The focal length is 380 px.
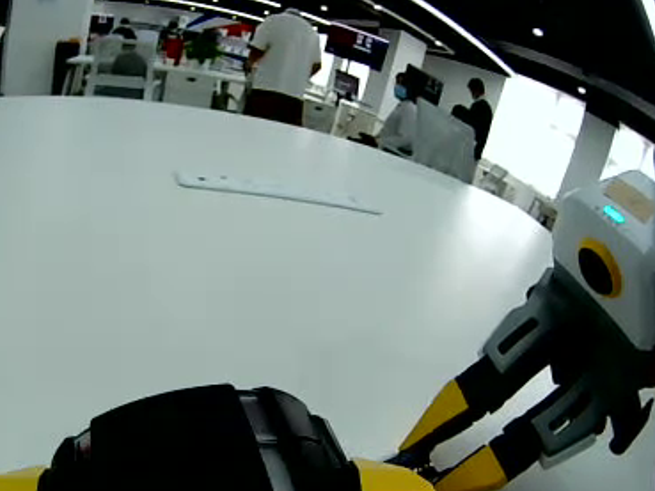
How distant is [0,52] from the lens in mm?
3341

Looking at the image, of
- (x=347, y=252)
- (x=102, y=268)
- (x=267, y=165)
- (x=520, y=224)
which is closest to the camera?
(x=102, y=268)

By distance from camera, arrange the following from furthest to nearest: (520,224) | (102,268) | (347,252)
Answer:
(520,224) > (347,252) > (102,268)

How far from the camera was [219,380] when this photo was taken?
0.19 m

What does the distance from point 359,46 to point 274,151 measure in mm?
3529

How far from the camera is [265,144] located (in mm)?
737

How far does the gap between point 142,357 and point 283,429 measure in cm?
13.1

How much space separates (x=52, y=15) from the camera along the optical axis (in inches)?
136.82

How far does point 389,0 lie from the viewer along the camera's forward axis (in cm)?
497.2

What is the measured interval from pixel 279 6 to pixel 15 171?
705.7cm

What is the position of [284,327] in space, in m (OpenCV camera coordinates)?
(-0.028, 0.055, 0.249)

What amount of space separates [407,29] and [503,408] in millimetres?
7104

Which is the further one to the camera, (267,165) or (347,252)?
(267,165)

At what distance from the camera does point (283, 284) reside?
0.29 meters

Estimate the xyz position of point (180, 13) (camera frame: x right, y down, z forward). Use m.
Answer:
(-2.233, -4.234, 5.453)

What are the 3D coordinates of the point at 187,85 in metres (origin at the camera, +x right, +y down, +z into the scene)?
(-1.158, -1.470, 3.020)

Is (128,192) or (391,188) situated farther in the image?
(391,188)

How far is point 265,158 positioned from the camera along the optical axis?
63.4 centimetres

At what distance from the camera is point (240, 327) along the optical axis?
0.23m

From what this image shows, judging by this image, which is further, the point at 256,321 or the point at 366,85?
the point at 366,85

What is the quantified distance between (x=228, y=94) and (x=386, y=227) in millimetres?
3177

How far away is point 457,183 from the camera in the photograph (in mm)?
1352

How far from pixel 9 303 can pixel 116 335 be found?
7.2 cm
